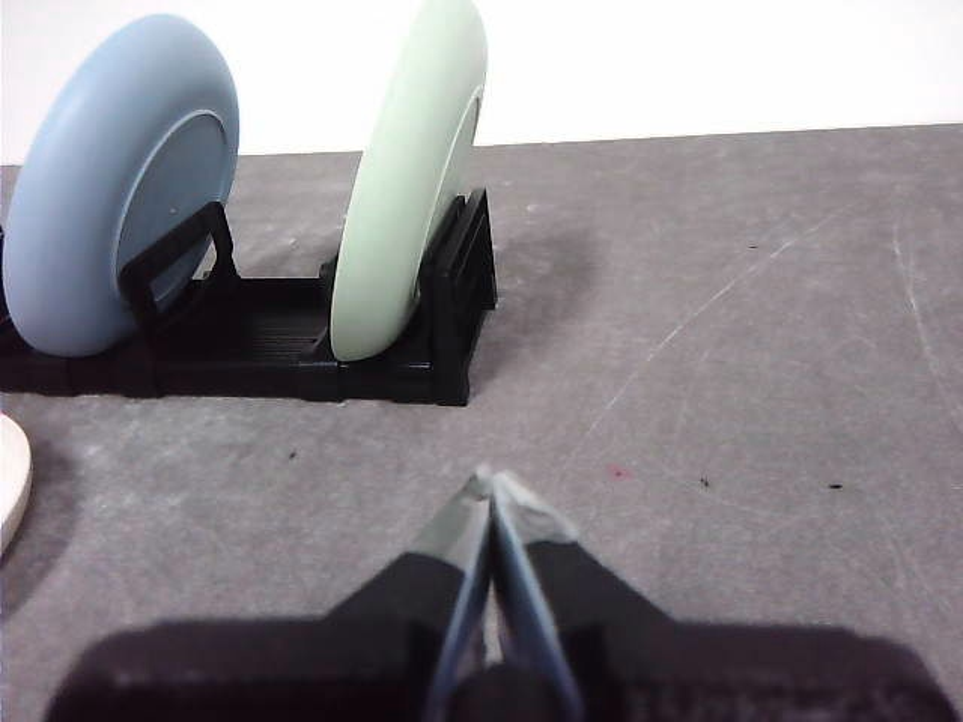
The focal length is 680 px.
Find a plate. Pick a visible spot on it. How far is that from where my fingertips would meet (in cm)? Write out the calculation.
Where the fingertips would meet: at (492, 490), depth ≈ 13.4 cm
Plate: at (136, 143), depth ≈ 32.0 cm
Forward = object depth - fingertip depth = 32.0 - 13.4 = 18.6 cm
Right of the fingertips ≈ -16.7 cm
Down from the fingertips ≈ -12.7 cm
Distance = √(forward² + right² + down²) = √(18.6² + (-16.7)² + (-12.7)²) = 28.0 cm
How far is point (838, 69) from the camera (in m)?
0.676
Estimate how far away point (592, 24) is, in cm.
69.1
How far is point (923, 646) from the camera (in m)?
0.227
